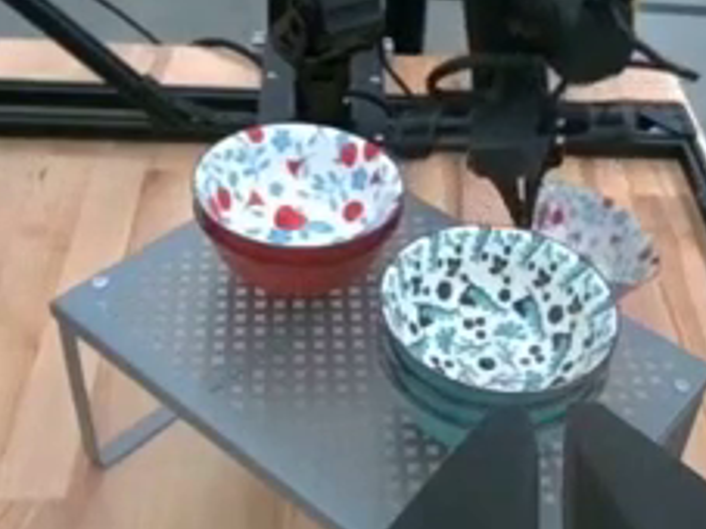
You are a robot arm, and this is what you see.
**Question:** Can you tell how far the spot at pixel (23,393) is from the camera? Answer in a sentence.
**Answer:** The depth is 73.6 centimetres.

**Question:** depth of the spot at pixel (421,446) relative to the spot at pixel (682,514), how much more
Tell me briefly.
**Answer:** 45.0 centimetres farther.

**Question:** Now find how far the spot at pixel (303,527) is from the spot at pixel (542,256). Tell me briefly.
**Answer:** ~25.8 centimetres

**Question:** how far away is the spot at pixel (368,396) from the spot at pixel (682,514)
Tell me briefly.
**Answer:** About 47.8 centimetres, straight-line.

